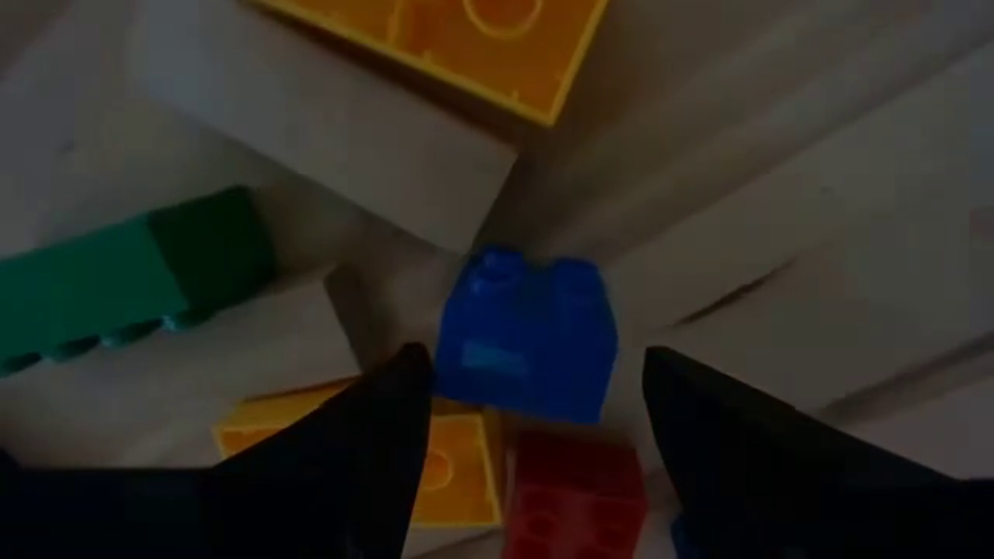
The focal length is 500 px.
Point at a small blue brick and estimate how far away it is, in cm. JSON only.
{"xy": [525, 333], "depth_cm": 8.8}
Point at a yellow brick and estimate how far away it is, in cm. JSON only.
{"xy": [451, 38], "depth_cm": 8.3}
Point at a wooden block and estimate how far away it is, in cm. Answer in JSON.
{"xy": [311, 140], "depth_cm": 9.8}
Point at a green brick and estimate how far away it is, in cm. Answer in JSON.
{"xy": [126, 288], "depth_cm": 9.5}
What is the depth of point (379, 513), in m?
0.071
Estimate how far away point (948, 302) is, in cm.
11.2
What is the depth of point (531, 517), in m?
0.119
